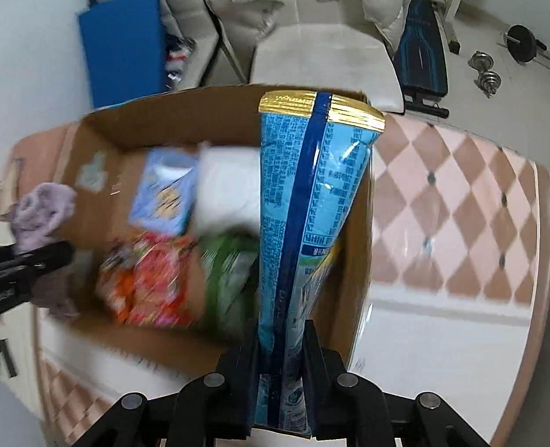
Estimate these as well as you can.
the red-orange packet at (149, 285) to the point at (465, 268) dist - 0.333m.
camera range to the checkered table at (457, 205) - 0.239m.
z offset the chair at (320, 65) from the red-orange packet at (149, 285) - 0.359m.
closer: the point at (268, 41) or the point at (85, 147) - The point at (85, 147).
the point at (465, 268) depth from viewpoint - 0.225m.
